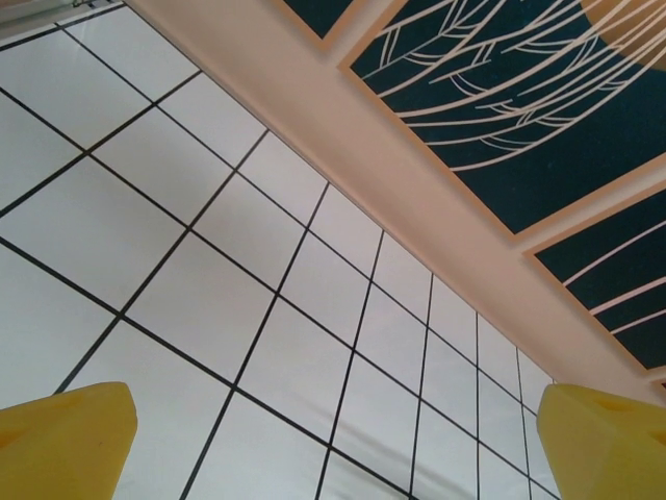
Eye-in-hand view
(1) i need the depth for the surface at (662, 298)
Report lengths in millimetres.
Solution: about 559 millimetres
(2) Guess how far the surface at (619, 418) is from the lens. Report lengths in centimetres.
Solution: about 7.3 centimetres
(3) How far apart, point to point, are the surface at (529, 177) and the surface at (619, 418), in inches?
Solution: about 18.8 inches
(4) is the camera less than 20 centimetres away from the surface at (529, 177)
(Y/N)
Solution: N
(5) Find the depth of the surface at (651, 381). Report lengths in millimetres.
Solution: about 666 millimetres
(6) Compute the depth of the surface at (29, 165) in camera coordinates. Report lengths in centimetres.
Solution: about 29.8 centimetres
